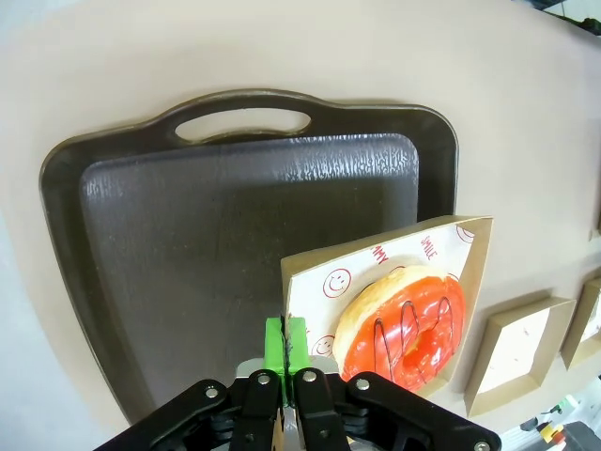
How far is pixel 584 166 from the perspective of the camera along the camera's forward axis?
0.277m

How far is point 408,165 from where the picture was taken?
0.244 metres

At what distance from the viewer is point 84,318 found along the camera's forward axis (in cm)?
23.1

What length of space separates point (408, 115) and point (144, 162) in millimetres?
184

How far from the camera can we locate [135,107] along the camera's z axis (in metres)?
0.205

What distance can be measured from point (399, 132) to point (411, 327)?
13.9 cm

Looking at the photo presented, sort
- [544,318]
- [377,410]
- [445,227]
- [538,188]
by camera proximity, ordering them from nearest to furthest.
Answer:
[377,410]
[445,227]
[538,188]
[544,318]

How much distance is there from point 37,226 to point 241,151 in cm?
17.7

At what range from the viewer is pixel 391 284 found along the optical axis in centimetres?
16.4

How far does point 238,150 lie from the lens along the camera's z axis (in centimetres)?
22.4

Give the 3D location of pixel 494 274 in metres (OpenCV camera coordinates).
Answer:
(0.200, 0.042, 0.299)

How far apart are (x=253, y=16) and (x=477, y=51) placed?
18.0cm

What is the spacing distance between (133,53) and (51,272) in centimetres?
18.6

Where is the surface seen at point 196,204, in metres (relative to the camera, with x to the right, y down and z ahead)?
(-0.068, -0.020, 0.231)

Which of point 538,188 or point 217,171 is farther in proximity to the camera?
point 538,188

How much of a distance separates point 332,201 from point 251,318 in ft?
0.369

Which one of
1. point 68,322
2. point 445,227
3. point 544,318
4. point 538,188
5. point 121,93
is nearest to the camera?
point 445,227

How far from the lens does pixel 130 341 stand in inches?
10.16

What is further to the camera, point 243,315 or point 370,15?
point 243,315

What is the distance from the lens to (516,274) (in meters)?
0.305

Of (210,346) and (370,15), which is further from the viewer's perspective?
(210,346)

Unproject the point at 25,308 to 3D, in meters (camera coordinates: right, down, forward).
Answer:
(-0.246, 0.070, 0.237)

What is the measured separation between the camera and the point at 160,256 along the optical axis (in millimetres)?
238
